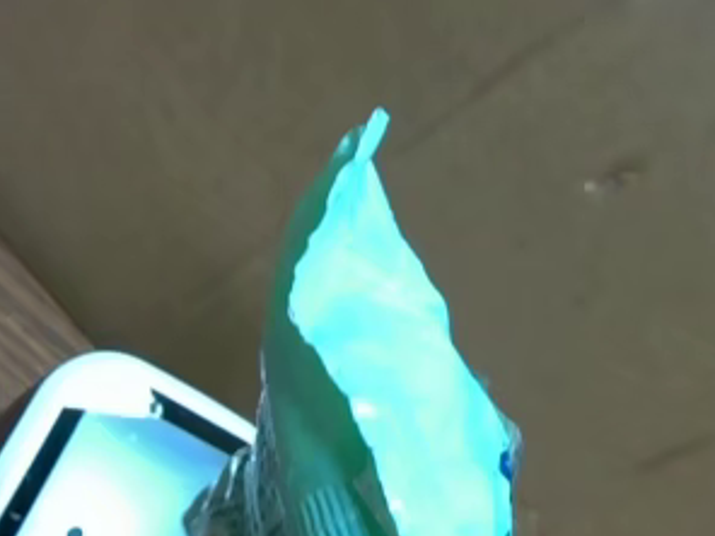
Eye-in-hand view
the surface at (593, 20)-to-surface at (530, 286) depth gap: 4.4 cm
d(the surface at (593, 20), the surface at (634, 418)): 13.7 cm
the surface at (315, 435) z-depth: 7.5 cm
